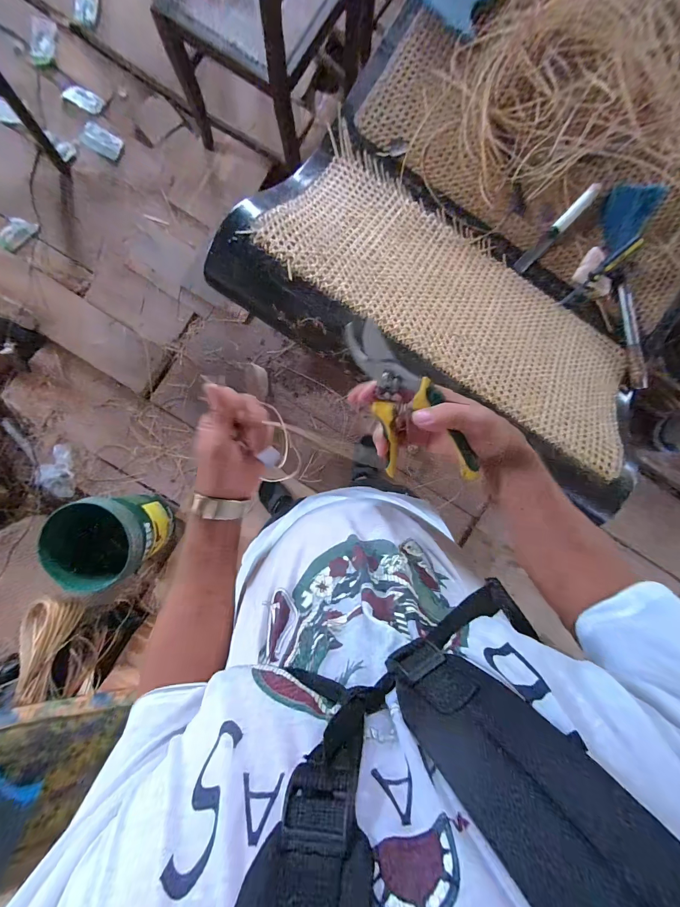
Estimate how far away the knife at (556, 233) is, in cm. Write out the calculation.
Edge pixels: (600, 184), (516, 272)
True span across the line of sight ≈ 22.7 cm
Apparent span = √((600 − 516)² + (272 − 184)²) = 122 px
Focal length ≈ 330 px
Depth = focal length × true span ÷ apparent span = 330 × 22.7 ÷ 122 = 61.4 cm
